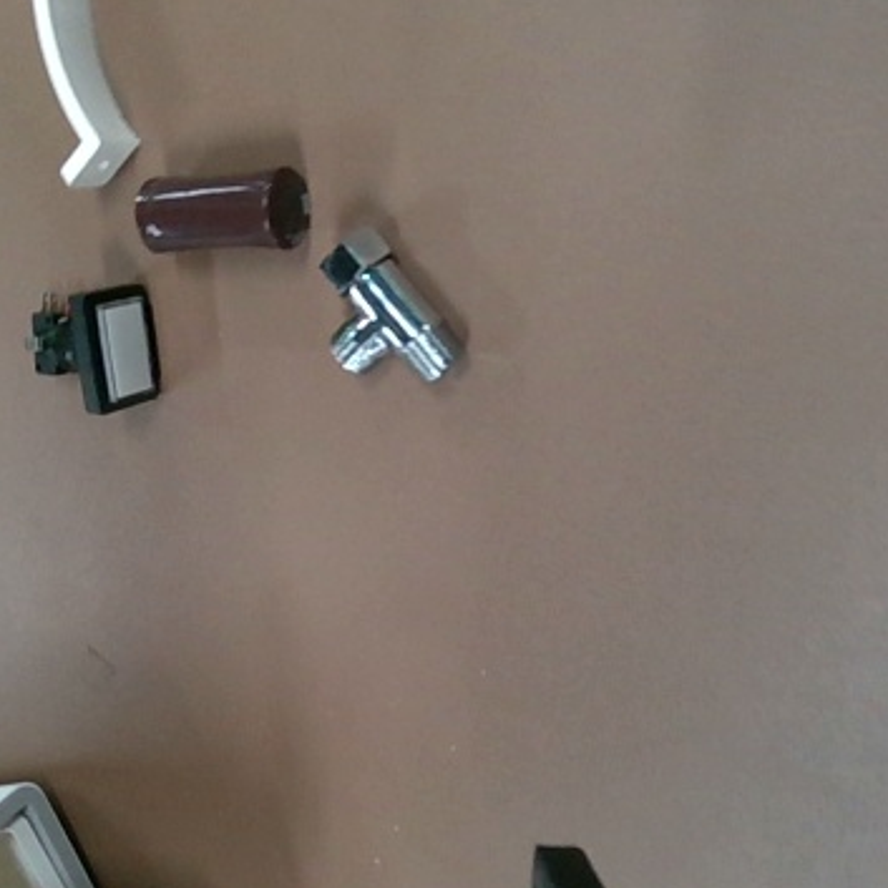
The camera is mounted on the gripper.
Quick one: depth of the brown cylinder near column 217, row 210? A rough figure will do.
35 cm
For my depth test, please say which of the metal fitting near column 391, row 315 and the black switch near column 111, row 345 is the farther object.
the black switch
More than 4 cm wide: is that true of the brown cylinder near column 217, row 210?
no
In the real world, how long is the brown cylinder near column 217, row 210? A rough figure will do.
7 cm
